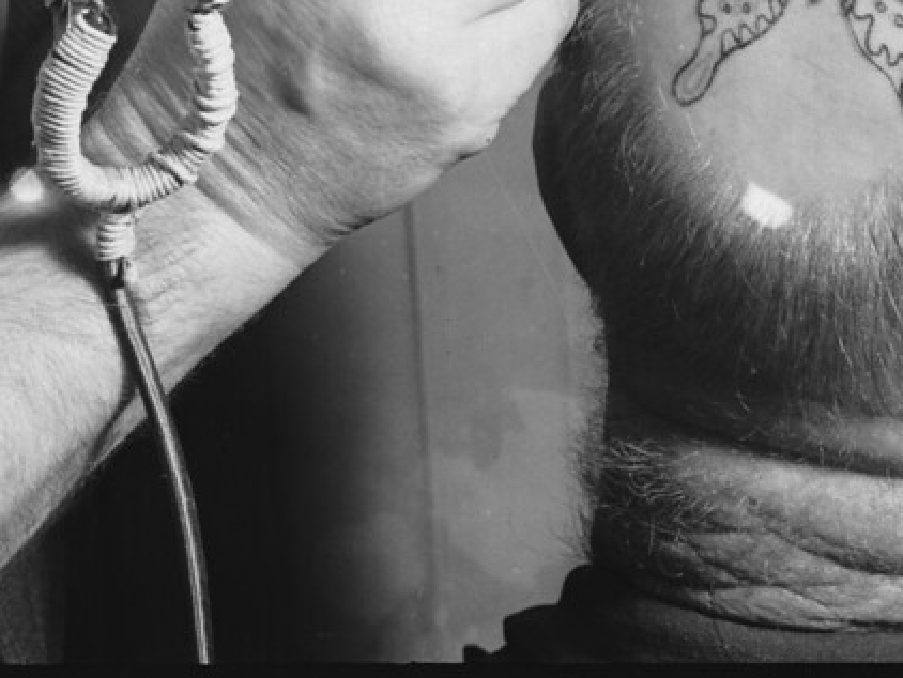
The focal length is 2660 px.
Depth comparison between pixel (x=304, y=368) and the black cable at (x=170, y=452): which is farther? Pixel (x=304, y=368)
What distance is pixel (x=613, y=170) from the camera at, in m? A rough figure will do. 0.61 meters
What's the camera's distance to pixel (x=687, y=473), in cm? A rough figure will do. 63 centimeters
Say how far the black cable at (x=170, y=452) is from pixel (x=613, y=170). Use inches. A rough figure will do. 5 inches
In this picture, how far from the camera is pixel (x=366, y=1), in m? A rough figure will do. 0.55 meters
